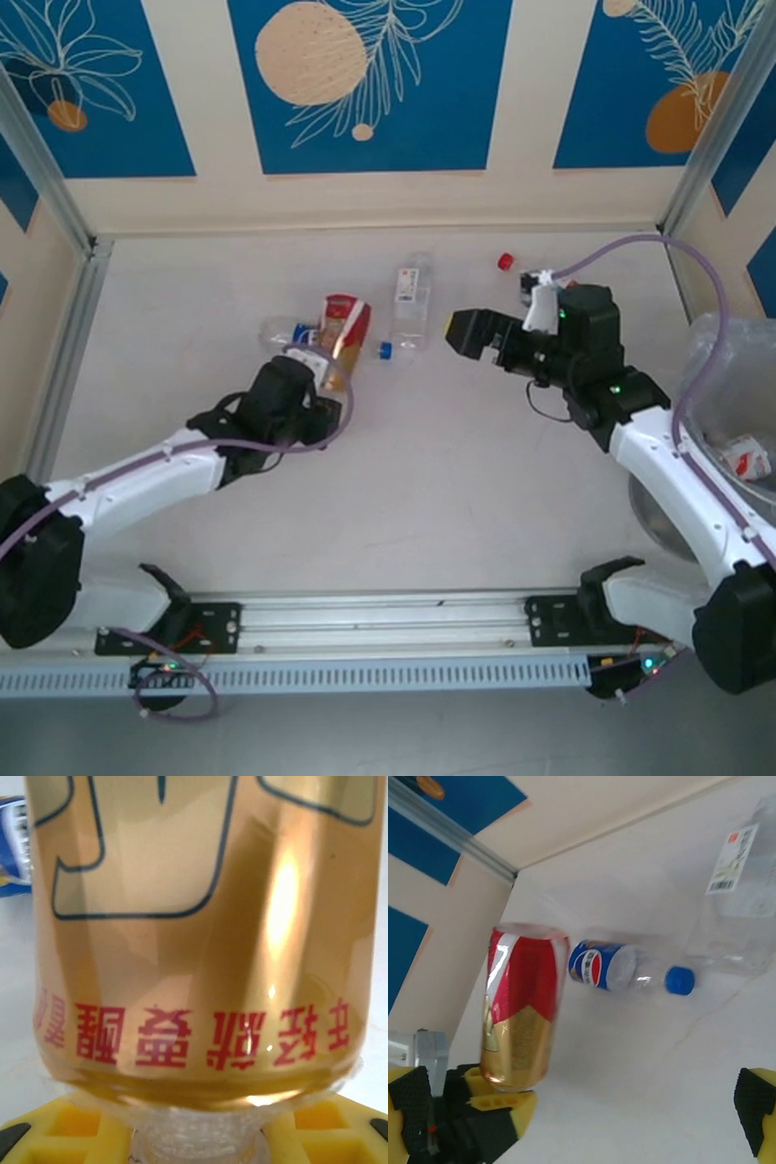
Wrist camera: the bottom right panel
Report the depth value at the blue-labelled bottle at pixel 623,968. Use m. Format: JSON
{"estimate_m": 0.374}
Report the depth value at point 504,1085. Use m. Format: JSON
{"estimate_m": 0.270}
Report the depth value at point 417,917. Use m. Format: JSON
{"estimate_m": 0.737}
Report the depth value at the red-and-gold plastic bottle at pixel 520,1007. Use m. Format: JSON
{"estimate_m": 0.251}
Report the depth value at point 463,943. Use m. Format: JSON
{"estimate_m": 0.810}
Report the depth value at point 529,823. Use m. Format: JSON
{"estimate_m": 0.686}
